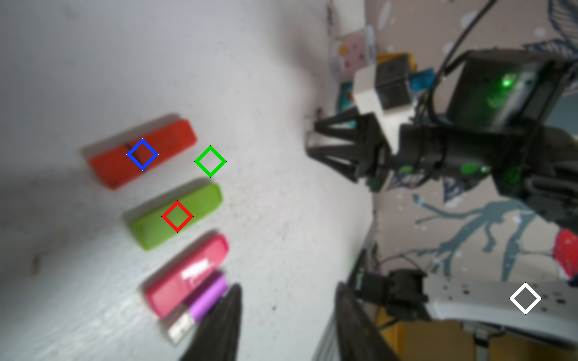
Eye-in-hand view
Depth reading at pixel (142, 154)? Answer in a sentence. Looking through the camera, pixel (142, 154) is about 11.0 cm away.
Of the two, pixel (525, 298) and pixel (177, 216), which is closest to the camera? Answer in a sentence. Pixel (525, 298) and pixel (177, 216) differ in depth, and the closer of them is pixel (177, 216).
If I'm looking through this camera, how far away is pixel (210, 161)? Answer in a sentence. Measured from the camera, pixel (210, 161) is 15.6 cm away.
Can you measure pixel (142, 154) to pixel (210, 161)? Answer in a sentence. Pixel (210, 161) lies at a distance from pixel (142, 154) of about 4.9 cm.
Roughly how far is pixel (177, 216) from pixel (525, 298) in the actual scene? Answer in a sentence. The straight-line distance between pixel (177, 216) and pixel (525, 298) is 50.8 cm.
